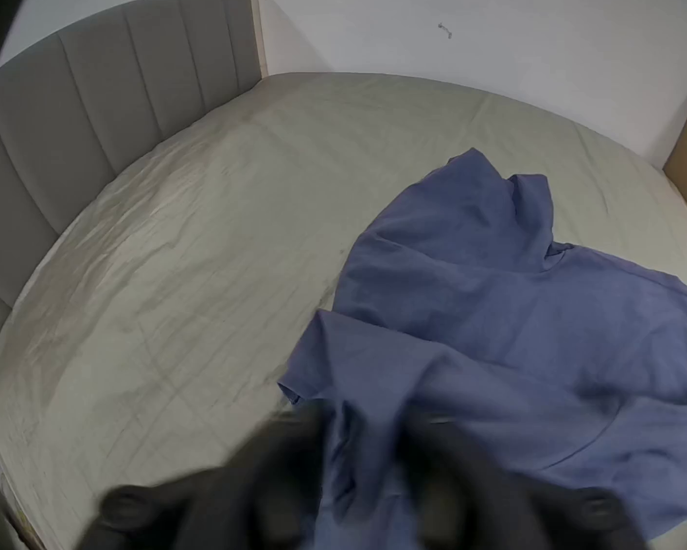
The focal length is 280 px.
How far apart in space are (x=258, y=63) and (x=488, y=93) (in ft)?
2.370

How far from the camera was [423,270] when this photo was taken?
8.05 inches

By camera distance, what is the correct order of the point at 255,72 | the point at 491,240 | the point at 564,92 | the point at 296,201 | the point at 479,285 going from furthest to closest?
1. the point at 255,72
2. the point at 564,92
3. the point at 296,201
4. the point at 491,240
5. the point at 479,285

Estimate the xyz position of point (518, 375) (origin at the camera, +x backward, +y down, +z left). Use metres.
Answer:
(-0.155, 0.069, -0.119)

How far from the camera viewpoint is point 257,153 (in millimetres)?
380

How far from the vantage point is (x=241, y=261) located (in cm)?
24.9

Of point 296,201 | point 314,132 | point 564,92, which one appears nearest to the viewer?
point 296,201

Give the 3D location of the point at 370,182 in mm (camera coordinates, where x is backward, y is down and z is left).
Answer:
(-314, -109, -31)

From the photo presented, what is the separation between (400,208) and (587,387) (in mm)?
233

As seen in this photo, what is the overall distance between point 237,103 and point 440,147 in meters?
0.531

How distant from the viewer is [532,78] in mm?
542

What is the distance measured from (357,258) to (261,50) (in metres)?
0.932

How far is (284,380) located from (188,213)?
0.808 feet

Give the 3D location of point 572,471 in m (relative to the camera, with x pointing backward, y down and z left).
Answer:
(-0.106, 0.130, -0.149)

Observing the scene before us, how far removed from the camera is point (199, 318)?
8.40 inches

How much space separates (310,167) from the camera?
0.342 meters

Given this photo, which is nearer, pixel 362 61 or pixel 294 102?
pixel 294 102

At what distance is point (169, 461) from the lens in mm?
143

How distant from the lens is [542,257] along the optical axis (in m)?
0.211

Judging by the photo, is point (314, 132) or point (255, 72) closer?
point (314, 132)

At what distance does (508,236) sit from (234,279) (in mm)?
253

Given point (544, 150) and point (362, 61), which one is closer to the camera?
point (544, 150)

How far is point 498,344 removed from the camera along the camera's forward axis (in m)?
0.173
